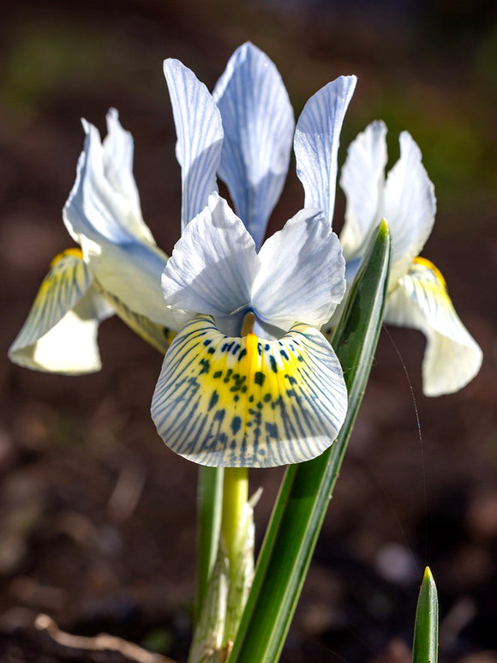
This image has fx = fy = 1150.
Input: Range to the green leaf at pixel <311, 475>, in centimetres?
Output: Roughly 14.8 cm
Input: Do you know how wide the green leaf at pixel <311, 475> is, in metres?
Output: Roughly 0.006 m
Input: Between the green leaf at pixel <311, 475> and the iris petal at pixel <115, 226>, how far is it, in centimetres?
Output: Roughly 4.6 cm
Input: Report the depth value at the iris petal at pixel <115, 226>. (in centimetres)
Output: Roughly 16.5 cm
